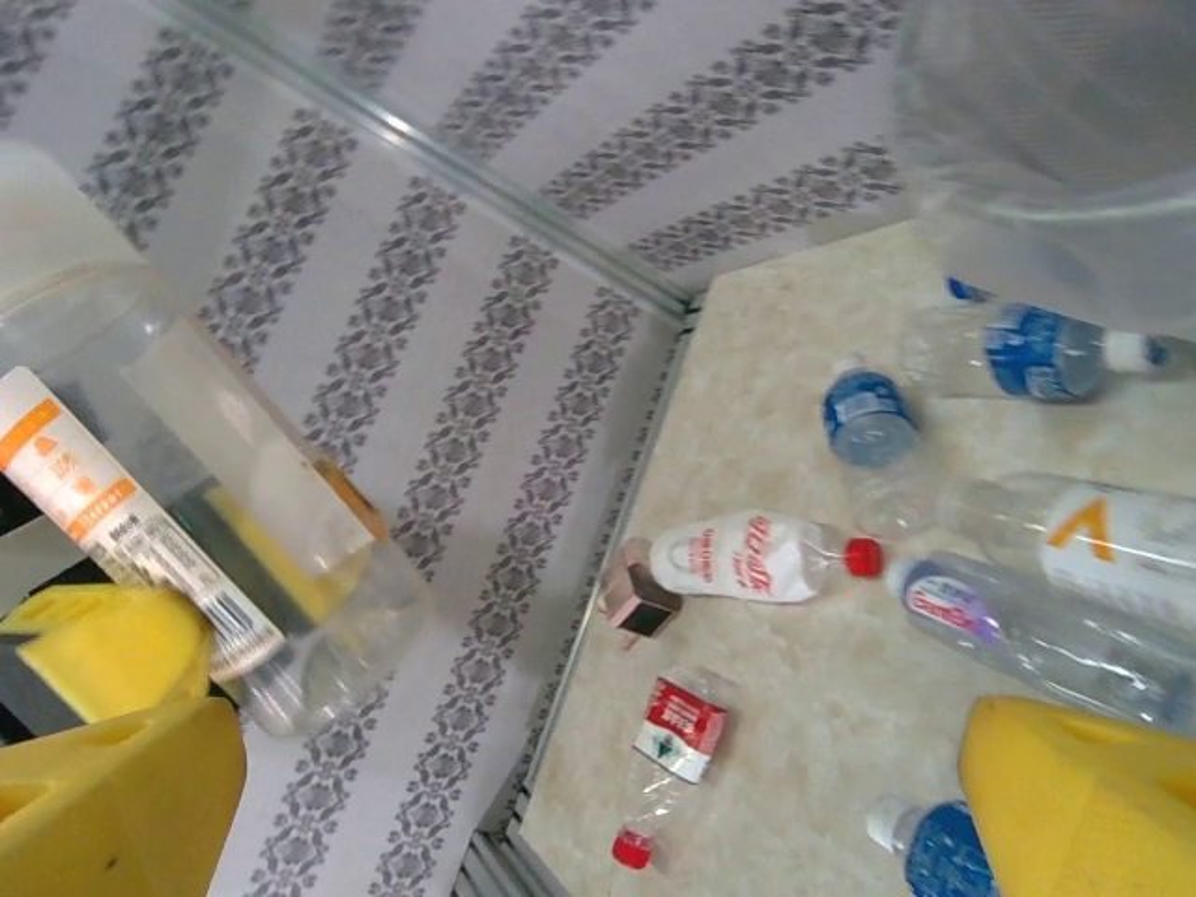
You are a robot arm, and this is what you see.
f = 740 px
Side to side, the width of the blue-labelled bottle seen at (890, 484) is about 6 centimeters.
The picture puts the blue-labelled bottle seen at (890, 484) at a depth of 55 centimeters.
A straight line from the white cap seen at (886, 813) to the blue-labelled bottle seen at (890, 484) would be 23 centimeters long.
